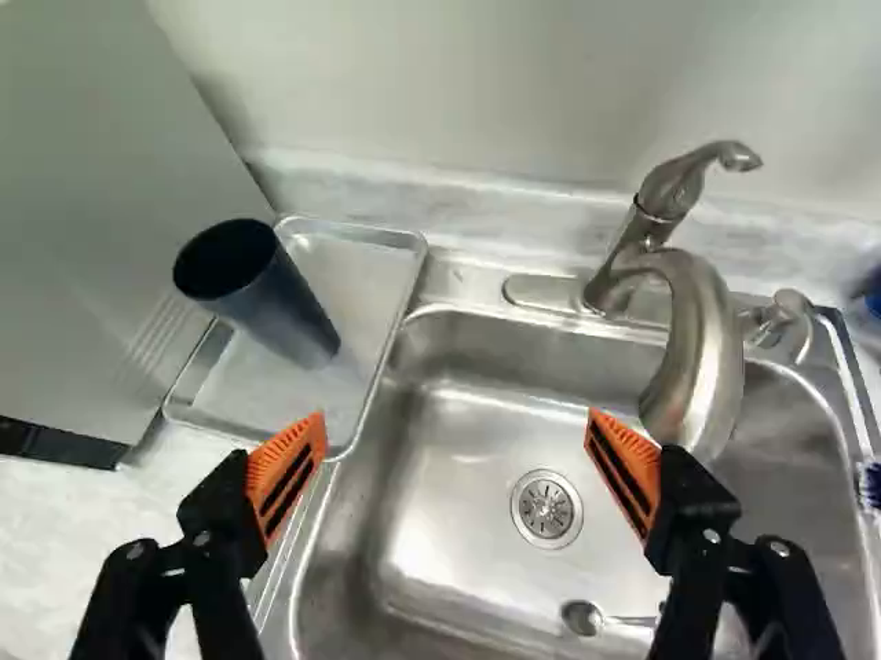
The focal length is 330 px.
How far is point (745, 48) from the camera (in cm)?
26.7
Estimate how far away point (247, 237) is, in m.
0.30
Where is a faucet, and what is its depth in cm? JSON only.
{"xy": [702, 365], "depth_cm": 18.5}
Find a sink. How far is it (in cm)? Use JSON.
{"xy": [441, 552], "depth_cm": 49.4}
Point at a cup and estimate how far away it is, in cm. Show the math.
Location: (291, 308)
Opposite edges: (242, 329), (288, 257)
Size in the image = sqrt((288 - 242)^2 + (329 - 257)^2) = 85 px
Actual size ≈ 7.6 cm
Distance = focal length * actual size / size in the image = 330 * 7.6 / 85 = 29.5 cm
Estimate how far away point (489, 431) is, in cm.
56.9
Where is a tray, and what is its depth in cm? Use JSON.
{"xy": [361, 275], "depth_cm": 46.8}
